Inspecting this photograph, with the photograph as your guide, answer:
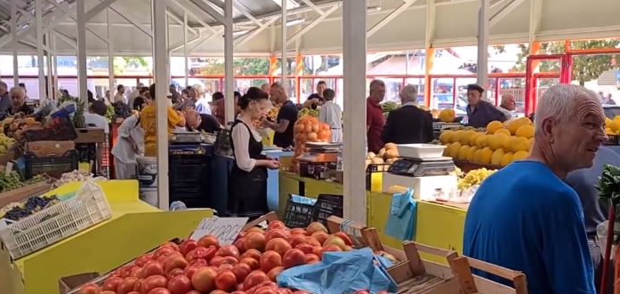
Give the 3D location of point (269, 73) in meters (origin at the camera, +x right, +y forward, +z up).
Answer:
(-1.33, 25.93, 2.38)

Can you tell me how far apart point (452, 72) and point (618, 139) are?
37.0 feet

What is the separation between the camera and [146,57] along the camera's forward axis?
87.6 ft

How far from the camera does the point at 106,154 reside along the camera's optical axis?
10.5m

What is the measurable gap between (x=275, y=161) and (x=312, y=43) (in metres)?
15.6

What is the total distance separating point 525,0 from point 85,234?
40.6 feet

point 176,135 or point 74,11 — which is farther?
point 74,11

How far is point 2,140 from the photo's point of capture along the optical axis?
27.1 ft

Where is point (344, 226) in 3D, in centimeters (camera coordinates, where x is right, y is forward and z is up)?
(14, 318, -32)

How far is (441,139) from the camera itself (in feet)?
23.0

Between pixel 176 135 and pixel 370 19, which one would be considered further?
pixel 370 19

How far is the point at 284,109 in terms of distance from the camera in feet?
30.8

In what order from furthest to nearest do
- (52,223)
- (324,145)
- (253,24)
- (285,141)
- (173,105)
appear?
(253,24) > (173,105) > (285,141) > (324,145) > (52,223)

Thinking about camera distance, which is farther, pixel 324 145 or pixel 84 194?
pixel 324 145

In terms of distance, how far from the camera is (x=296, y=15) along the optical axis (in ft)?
65.0

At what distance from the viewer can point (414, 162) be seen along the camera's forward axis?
19.3 ft

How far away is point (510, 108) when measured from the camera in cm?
1173

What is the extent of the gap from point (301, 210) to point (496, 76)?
13.2 meters

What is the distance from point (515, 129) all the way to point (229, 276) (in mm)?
4178

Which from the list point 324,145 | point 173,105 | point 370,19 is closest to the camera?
point 324,145

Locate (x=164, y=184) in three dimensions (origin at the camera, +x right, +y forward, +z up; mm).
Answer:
(-1147, 6248, -294)

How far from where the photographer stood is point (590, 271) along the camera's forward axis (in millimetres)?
2314

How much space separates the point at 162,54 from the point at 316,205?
2.81 meters
